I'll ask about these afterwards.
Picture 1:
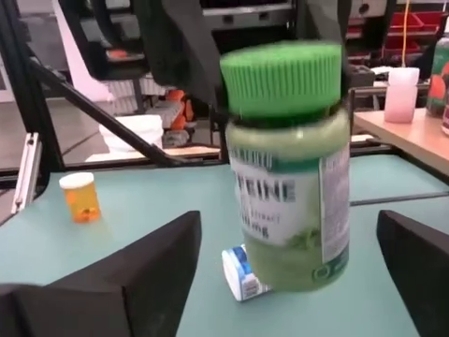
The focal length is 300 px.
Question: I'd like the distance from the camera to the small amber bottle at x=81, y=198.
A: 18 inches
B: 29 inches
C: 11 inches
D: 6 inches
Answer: A: 18 inches

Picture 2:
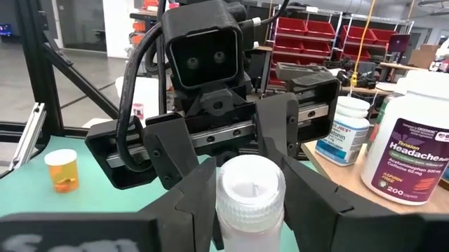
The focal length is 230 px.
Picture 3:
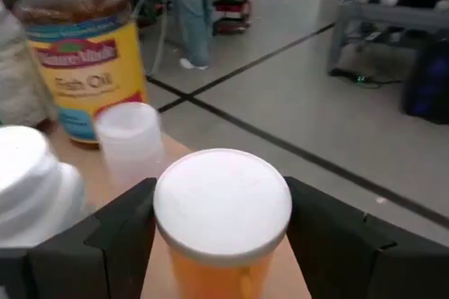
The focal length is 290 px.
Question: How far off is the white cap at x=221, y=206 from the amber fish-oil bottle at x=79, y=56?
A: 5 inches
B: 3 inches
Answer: A: 5 inches

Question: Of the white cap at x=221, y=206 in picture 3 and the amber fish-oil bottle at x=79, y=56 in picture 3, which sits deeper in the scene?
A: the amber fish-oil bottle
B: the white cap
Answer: A: the amber fish-oil bottle

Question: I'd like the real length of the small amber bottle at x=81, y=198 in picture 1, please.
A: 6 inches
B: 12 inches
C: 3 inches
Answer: C: 3 inches

